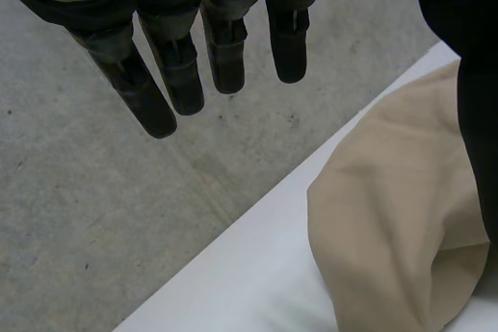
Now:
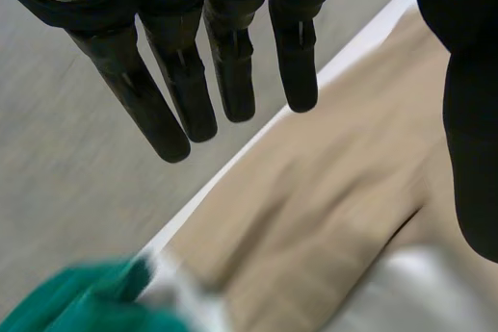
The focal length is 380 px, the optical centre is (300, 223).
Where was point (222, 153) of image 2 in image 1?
[183, 253]
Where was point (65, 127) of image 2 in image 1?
[6, 226]
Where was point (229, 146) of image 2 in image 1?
[191, 246]
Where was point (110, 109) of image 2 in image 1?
[61, 207]
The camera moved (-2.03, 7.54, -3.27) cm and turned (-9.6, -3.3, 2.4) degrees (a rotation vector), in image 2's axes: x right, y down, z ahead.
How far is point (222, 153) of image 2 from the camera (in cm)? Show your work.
Same point in image 1: (183, 253)
Lens distortion: small
With the camera's turn undone = (183, 253) rotated by (9.6, 3.3, -2.4) degrees = (207, 194)
Parallax in y = 194 - 153 = 41 px
Pixels from centre = 194 - 223 = -29 px
Depth = (focal length * move down - pixels from centre * move ahead) / parallax = (380 * 7.54 - (-29) * (-3.27)) / 41 = (2865.2 - 94.83) / 41 = 2770.37 / 41 = 67.6 cm
